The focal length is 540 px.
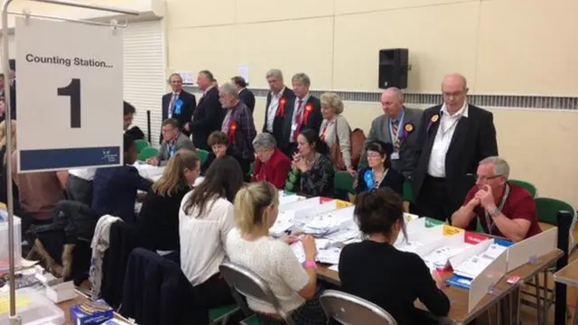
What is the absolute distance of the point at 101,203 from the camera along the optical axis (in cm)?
376

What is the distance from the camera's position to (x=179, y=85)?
7000 mm

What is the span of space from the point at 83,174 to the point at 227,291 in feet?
6.40

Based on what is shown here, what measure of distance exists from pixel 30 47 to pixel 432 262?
199 centimetres

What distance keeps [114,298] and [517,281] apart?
207 cm

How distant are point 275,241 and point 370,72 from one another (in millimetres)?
4173

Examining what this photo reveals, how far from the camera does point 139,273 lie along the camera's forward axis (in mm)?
2453

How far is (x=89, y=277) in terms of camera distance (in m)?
3.23

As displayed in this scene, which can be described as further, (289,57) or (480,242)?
(289,57)

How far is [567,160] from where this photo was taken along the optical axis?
15.6 ft

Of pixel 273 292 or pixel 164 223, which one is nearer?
pixel 273 292

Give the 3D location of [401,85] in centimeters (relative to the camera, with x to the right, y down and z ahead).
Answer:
(121, -83, 579)

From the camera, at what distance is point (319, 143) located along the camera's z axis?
4.52 m

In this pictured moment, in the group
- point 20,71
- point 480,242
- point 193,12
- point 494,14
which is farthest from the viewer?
point 193,12

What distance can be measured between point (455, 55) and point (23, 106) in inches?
187

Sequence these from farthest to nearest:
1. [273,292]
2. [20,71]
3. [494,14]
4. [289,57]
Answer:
[289,57] → [494,14] → [273,292] → [20,71]

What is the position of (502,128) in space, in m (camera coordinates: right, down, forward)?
(2.08, -0.33, 5.21)

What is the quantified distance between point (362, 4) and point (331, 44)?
2.05 ft

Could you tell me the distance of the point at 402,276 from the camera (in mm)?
2088

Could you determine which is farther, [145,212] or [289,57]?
[289,57]

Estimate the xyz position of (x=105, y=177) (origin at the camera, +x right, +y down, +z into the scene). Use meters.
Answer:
(-1.29, 0.10, 3.77)

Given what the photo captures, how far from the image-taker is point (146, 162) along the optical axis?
560 centimetres

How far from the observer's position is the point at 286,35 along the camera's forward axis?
715cm
